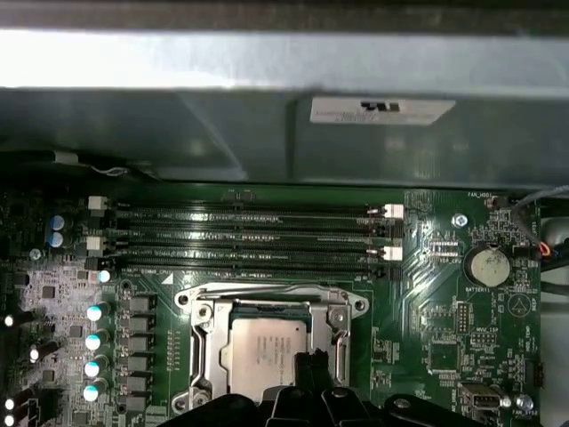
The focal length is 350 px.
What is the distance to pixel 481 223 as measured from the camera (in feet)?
0.61

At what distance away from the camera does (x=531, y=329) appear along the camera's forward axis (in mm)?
184

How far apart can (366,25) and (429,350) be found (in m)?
0.18

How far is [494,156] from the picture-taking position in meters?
0.12

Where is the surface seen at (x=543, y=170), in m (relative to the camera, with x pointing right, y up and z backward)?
(0.105, 0.020, -0.141)

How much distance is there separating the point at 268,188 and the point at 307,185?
0.067 ft

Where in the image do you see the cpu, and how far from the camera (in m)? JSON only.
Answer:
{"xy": [260, 357], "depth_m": 0.180}

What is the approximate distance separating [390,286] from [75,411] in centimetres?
18.3

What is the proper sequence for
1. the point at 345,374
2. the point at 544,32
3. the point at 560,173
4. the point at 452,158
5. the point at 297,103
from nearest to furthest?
the point at 544,32 → the point at 297,103 → the point at 452,158 → the point at 560,173 → the point at 345,374

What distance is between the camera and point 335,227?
186mm

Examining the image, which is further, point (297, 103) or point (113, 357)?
point (113, 357)

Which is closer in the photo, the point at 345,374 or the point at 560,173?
the point at 560,173

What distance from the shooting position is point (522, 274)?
0.19 meters

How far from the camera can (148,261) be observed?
0.19 meters

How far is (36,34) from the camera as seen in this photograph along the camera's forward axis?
4.1 centimetres

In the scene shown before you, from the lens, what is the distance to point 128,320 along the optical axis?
0.615ft

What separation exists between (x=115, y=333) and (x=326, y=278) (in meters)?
0.12

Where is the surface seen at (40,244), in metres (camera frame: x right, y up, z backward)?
(-0.133, -0.014, -0.191)
